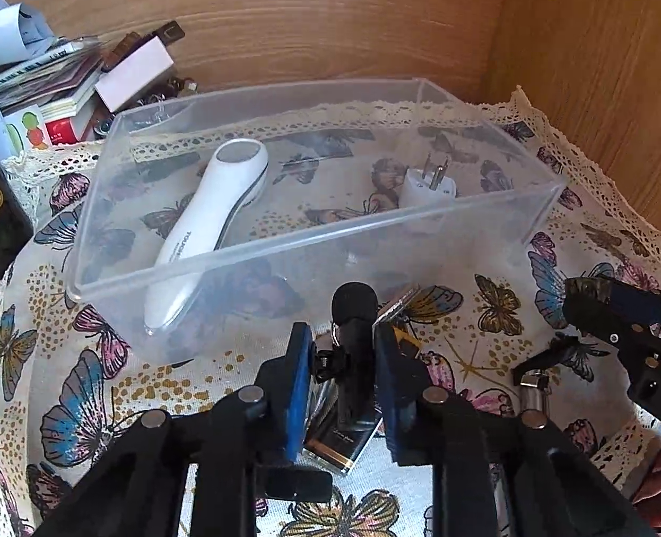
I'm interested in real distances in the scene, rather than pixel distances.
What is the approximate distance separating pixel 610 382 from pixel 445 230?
0.538 feet

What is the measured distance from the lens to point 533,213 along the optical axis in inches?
6.81

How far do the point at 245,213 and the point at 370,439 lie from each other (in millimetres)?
164

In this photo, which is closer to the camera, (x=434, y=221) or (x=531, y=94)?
(x=434, y=221)

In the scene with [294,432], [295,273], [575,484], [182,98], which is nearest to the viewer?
[575,484]

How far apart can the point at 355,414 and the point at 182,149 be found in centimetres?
24.8

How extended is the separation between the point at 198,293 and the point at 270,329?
0.172 ft

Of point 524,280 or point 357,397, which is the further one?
point 524,280

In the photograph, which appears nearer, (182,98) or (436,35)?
(182,98)

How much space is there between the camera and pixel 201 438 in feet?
0.227

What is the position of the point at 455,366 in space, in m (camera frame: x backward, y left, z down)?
(-0.161, -0.066, 0.053)

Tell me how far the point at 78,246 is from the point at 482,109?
437 millimetres

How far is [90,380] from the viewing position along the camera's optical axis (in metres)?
0.132

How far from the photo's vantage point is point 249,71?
0.308m

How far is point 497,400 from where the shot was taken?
0.148 meters

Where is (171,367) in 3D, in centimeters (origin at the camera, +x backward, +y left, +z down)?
(-14.6, 8.1, 5.1)

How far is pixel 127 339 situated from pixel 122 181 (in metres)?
0.172

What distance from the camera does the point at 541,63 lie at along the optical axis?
290mm

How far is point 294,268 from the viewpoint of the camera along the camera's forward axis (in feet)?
0.402

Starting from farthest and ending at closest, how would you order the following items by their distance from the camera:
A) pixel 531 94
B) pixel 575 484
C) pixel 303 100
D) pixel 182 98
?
pixel 531 94, pixel 303 100, pixel 182 98, pixel 575 484

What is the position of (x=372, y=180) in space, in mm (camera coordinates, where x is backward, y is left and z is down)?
(-257, -34, -72)

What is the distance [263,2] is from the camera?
0.250 meters

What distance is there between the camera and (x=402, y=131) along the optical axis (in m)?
0.295
